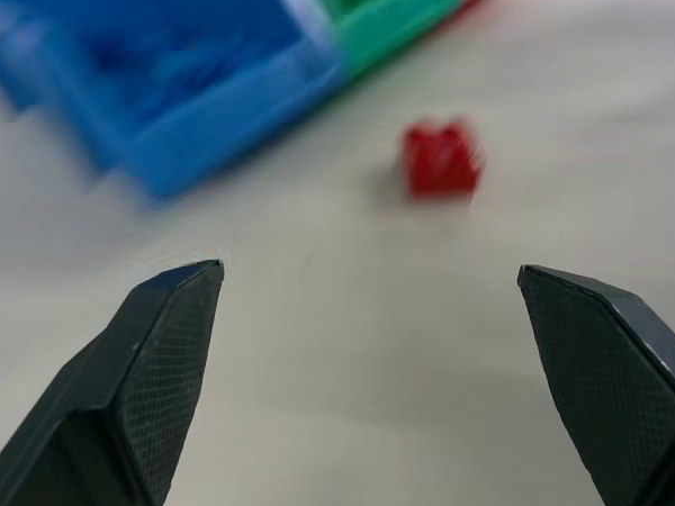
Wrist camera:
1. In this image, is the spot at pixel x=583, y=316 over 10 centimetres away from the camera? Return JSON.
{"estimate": false}
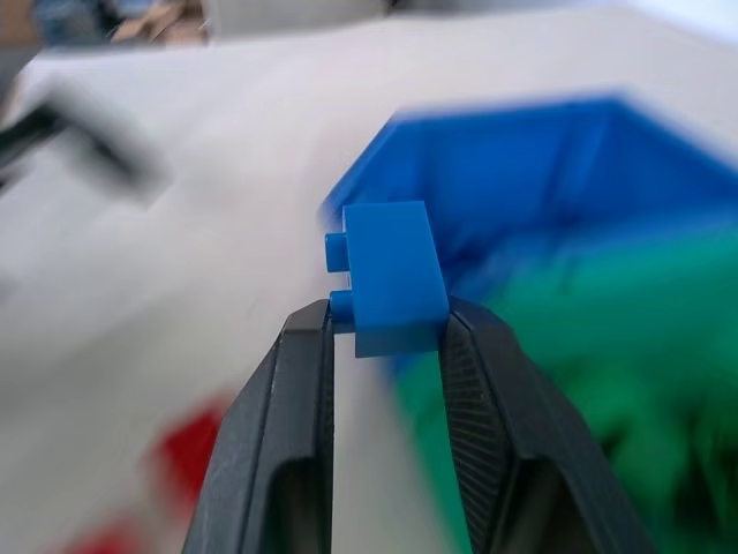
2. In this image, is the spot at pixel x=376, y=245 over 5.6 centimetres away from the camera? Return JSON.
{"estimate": true}
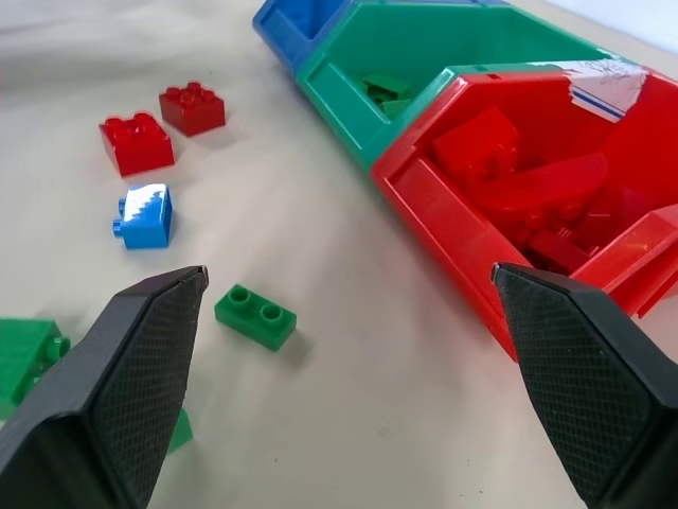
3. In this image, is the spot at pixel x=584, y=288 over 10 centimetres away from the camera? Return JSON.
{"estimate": false}
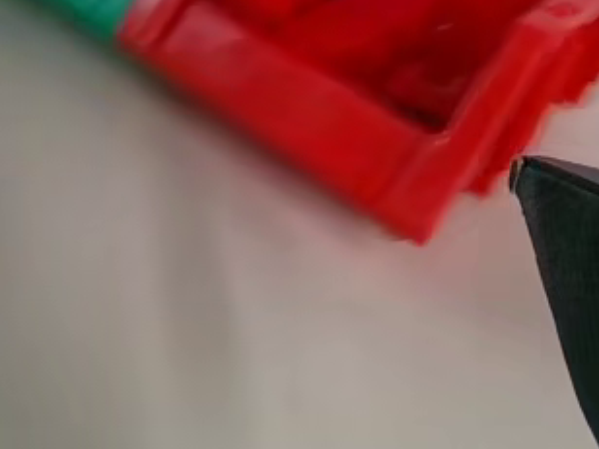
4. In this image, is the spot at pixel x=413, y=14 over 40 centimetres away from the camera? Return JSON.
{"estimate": false}
